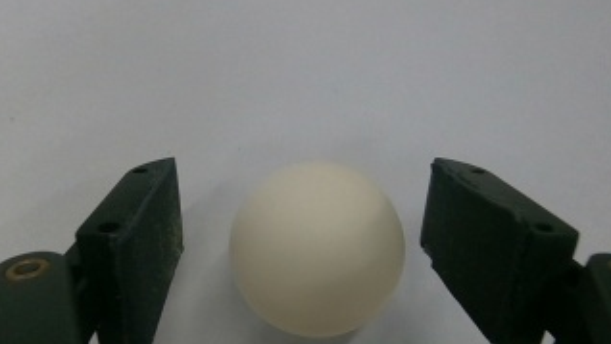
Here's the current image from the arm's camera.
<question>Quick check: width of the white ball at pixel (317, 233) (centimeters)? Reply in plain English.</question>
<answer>Approximately 3.7 cm.</answer>
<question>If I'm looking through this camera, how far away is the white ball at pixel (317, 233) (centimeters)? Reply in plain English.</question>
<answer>The depth is 8.0 cm.</answer>
